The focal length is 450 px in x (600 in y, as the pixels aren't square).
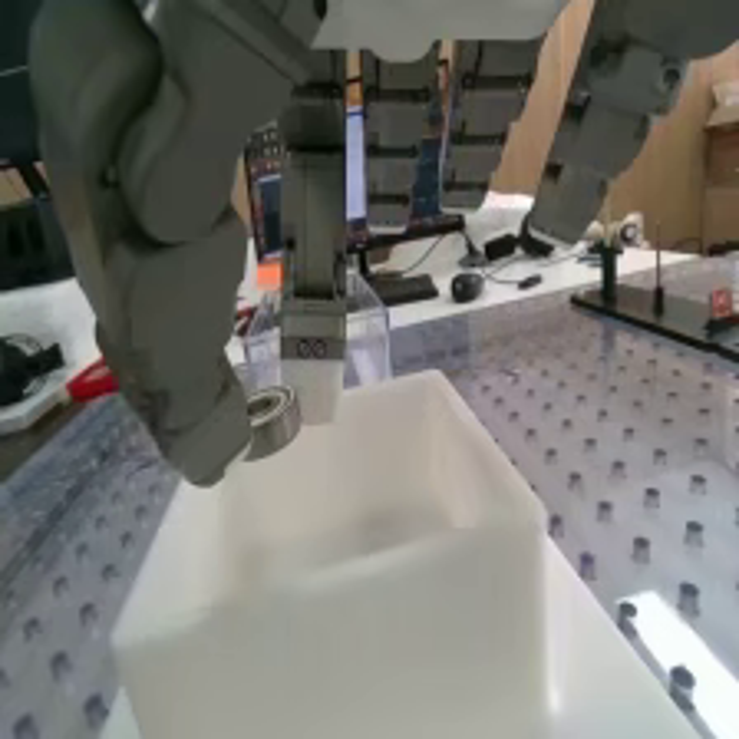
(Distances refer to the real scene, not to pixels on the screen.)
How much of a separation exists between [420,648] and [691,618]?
0.347 ft

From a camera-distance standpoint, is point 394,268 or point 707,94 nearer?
point 394,268

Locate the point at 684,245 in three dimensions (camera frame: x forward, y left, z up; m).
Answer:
(3.002, -2.079, 0.617)

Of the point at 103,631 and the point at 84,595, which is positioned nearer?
the point at 103,631

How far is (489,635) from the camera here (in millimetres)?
121

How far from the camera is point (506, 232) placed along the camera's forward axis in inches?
49.46

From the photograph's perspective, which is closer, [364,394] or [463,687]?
[463,687]

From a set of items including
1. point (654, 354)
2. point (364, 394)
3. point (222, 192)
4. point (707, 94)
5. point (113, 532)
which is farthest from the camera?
point (707, 94)

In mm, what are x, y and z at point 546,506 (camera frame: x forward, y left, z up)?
(221, -84, -51)

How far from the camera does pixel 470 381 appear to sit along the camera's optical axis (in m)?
0.37

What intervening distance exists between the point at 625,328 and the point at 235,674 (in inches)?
16.35

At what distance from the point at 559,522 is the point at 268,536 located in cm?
13.4

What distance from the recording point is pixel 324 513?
0.20 meters

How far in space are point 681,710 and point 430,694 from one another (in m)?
0.08

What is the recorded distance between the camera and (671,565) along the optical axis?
0.18 m

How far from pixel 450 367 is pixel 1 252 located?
105.9cm

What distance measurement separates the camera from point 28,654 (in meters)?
0.20

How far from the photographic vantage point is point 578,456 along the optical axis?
252mm

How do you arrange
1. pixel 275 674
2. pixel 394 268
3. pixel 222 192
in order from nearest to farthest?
pixel 222 192, pixel 275 674, pixel 394 268

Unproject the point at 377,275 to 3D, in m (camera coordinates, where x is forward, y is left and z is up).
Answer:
(1.211, -0.009, 0.186)

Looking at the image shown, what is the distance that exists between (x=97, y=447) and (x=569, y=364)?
40.3 cm

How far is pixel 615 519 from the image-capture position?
0.20m

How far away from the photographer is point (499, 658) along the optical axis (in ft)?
0.40
